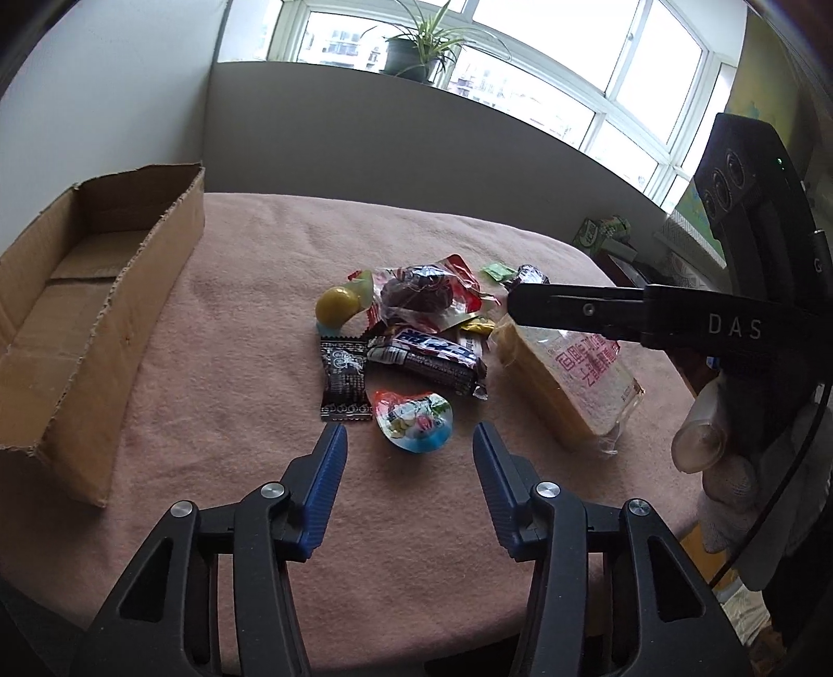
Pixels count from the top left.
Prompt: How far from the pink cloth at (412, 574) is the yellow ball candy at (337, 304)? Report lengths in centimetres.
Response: 15.4

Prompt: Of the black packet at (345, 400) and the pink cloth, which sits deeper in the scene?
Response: black packet

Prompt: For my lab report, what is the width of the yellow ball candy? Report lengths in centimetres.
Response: 2.9

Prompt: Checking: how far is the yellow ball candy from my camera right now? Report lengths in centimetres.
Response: 19.2

